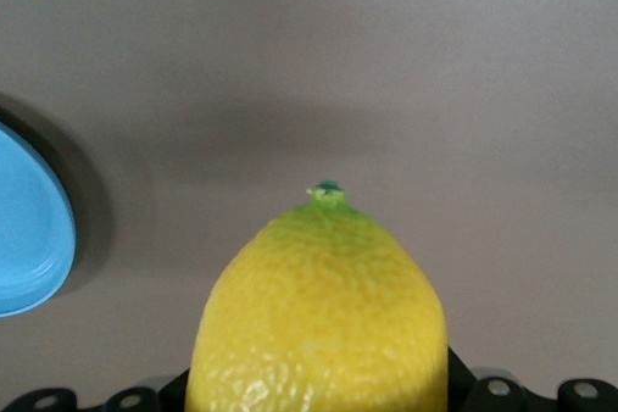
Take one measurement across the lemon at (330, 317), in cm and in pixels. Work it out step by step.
Real size ≈ 5.3 cm
Opposite edges: (202, 317), (444, 317)
Size in the image = 444 - 202 = 242 px
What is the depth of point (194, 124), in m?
0.343
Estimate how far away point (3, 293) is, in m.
0.388
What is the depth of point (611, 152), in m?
0.348
